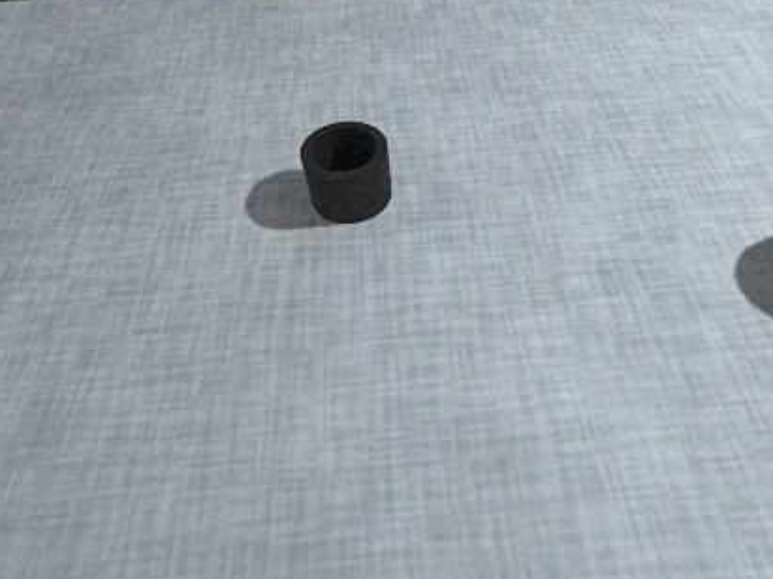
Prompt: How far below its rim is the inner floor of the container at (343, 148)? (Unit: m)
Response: about 0.022 metres

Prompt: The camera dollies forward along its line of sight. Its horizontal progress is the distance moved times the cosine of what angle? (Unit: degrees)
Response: about 53 degrees

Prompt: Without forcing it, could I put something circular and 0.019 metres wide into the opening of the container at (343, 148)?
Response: yes

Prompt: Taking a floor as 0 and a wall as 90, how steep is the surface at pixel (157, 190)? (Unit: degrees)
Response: about 0 degrees

